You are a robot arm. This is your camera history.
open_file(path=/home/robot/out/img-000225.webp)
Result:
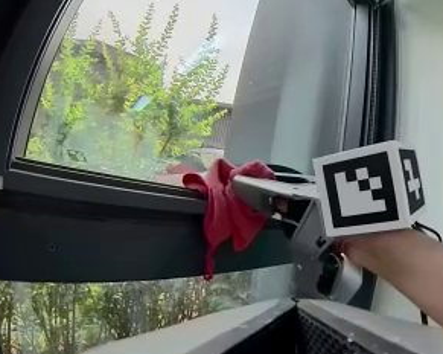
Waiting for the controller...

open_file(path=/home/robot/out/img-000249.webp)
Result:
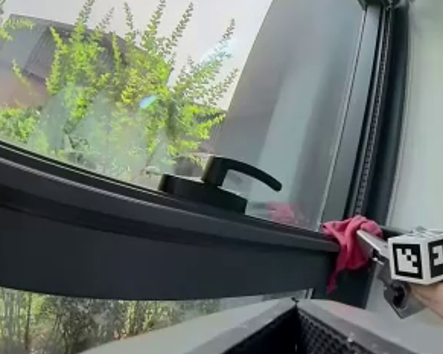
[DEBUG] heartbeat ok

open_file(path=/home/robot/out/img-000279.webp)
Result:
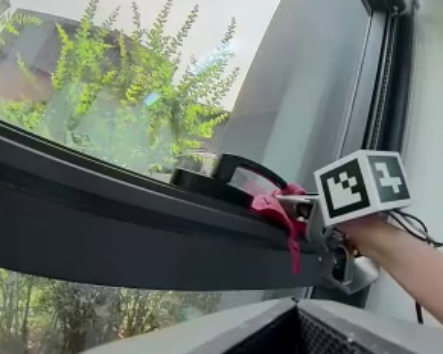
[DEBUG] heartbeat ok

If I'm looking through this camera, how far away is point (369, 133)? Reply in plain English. Point (369, 133) appears at a camera distance of 46.4 centimeters.
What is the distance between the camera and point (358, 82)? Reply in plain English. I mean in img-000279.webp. The camera is separated from point (358, 82) by 52.0 centimeters.
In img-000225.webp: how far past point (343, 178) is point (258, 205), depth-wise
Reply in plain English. Depth-wise, point (258, 205) exceeds point (343, 178) by 8.2 centimeters.
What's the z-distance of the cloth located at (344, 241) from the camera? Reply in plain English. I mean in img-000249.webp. The camera is separated from the cloth located at (344, 241) by 38.6 centimeters.
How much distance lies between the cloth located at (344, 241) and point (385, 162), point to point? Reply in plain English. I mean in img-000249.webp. The vector from the cloth located at (344, 241) to point (385, 162) has a length of 21.8 centimeters.
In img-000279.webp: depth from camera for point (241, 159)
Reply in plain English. The camera depth at point (241, 159) is 29.8 centimeters.
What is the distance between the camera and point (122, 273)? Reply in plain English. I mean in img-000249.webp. The camera's distance to point (122, 273) comes out to 19.9 centimeters.
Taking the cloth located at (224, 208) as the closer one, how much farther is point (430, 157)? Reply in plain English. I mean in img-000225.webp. The front-to-back separation from the cloth located at (224, 208) back to point (430, 157) is 16.3 centimeters.
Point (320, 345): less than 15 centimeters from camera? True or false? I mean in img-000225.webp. true
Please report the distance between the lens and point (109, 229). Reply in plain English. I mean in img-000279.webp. The camera's distance to point (109, 229) comes out to 19.4 centimeters.
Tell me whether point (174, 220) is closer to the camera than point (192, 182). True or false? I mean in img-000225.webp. true
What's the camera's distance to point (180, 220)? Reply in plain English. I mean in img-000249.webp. The range from the camera to point (180, 220) is 21.5 centimeters.
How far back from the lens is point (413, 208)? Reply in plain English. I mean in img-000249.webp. From the lens, point (413, 208) is about 37.5 centimeters away.
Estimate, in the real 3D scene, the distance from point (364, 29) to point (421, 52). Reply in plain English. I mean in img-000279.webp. The actual distance between point (364, 29) and point (421, 52) is close to 19.3 centimeters.
